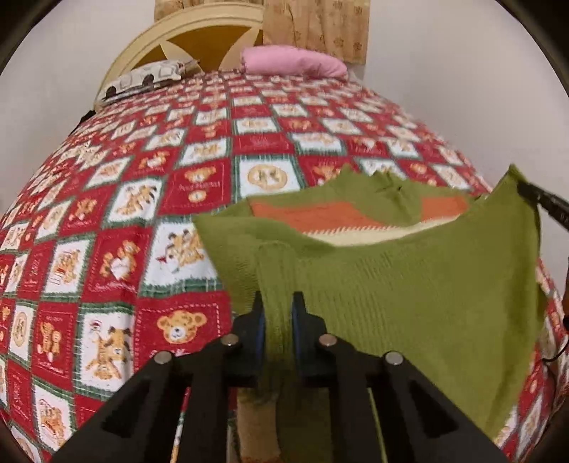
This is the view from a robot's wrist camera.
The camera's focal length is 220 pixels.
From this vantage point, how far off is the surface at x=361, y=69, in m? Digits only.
1.254
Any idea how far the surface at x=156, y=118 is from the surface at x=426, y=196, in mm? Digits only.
674
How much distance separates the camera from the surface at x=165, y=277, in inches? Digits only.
7.3
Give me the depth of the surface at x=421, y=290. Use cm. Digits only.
16.4
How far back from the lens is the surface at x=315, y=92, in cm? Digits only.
62.9
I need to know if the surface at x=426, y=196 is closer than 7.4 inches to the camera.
no
